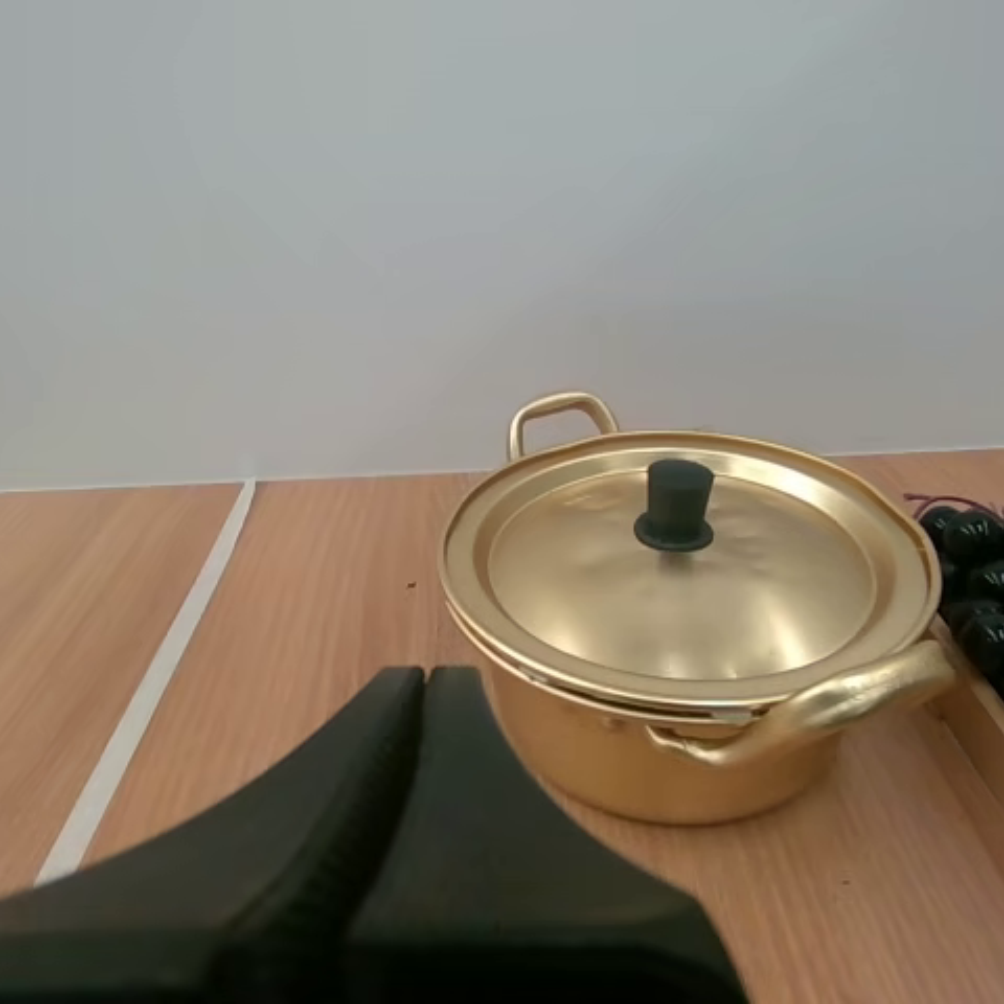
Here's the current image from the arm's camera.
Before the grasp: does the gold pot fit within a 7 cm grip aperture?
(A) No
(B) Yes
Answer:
(A)
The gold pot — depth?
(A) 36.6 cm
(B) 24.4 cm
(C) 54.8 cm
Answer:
(B)
